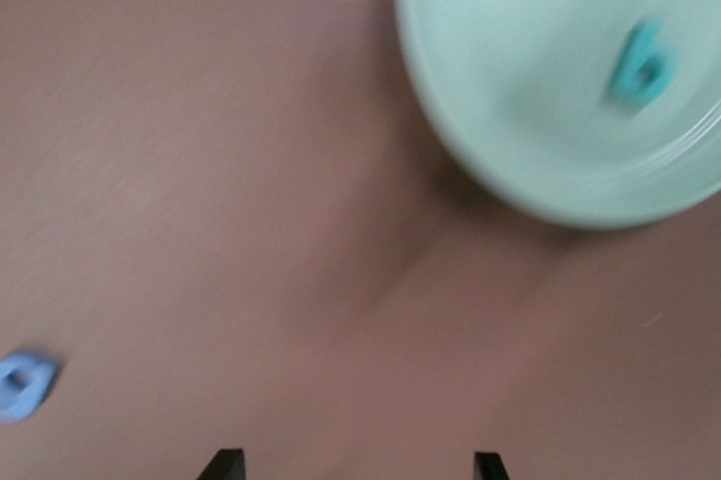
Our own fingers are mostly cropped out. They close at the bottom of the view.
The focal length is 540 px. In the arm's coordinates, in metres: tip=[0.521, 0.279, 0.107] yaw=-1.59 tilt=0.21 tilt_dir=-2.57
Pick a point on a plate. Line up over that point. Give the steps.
Plate: pixel (604, 84)
Spot straight below the gripper: (348, 335)
Error right in the picture ≈ 0.121 m
Error up in the picture ≈ 0.120 m
Picture right, in the arm's axes = (cos(yaw), sin(yaw)) = (cos(-1.59), sin(-1.59)) = (-0.019, -1.000)
Picture up, in the arm's axes = (-sin(yaw), cos(yaw)) = (1.000, -0.019)
Move = error right * picture right + error up * picture up = 0.121 * (-0.019, -1.000) + 0.120 * (1.000, -0.019) = (0.118, -0.123) m
Target = tip + move = (0.521, 0.279) + (0.118, -0.123) = (0.639, 0.156) m
Distance to move = sqrt(0.118^2 + (-0.123)^2) = 0.170 m
Lined up to begin with (within 0.02 m)? 0.170 >= 0.02, so no
